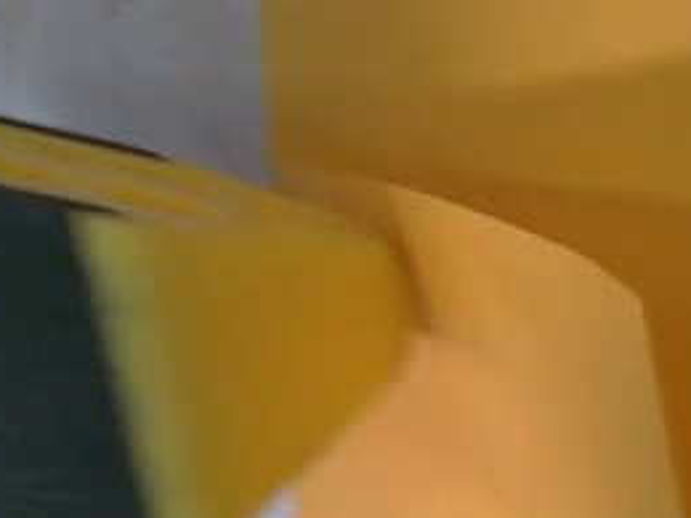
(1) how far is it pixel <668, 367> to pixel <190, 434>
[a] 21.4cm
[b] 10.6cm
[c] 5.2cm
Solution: c
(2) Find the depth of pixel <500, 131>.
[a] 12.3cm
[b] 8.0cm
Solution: a
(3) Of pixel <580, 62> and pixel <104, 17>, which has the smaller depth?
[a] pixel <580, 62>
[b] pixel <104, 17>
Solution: a
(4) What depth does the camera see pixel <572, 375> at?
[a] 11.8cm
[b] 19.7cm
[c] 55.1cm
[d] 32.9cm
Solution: a
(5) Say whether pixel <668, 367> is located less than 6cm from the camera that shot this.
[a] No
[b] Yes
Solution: a
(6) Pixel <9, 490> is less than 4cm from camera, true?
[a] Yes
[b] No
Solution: b
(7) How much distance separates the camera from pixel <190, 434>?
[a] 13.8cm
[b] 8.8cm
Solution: b
